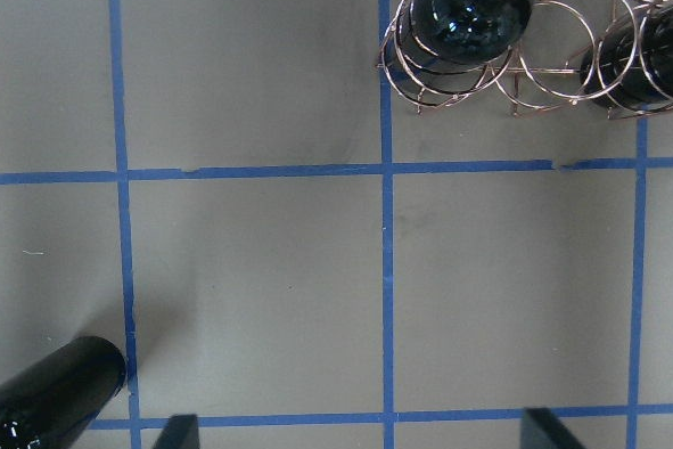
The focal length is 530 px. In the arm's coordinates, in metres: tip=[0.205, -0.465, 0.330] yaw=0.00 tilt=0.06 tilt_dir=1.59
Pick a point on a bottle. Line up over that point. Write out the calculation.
Bottle: at (11, 434)
Going straight down, the gripper lands at: (331, 278)
Error right in the picture ≈ -0.210 m
Error up in the picture ≈ -0.076 m
Picture right, in the arm's axes = (cos(yaw), sin(yaw)) = (cos(0.00), sin(0.00)) = (1.000, 0.000)
Picture up, in the arm's axes = (-sin(yaw), cos(yaw)) = (0.000, 1.000)
Move = error right × picture right + error up × picture up = -0.210 × (1.000, 0.000) + (-0.076) × (0.000, 1.000) = (-0.210, -0.076) m
Target = tip + move = (0.205, -0.465) + (-0.210, -0.076) = (-0.005, -0.541) m
Length of the move = √((-0.210)² + (-0.076)²) = 0.223 m
Lined up to begin with (within 0.02 m)? 0.223 ≥ 0.02, so no
